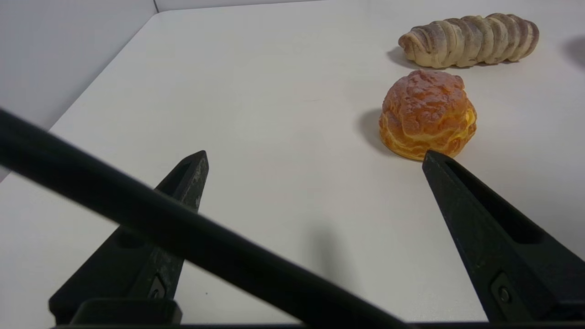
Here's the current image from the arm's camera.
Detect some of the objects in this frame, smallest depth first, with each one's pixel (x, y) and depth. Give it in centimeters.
1. spiral bread roll: [423, 111]; 21.1 cm
2. spiral bread roll: [467, 41]; 31.9 cm

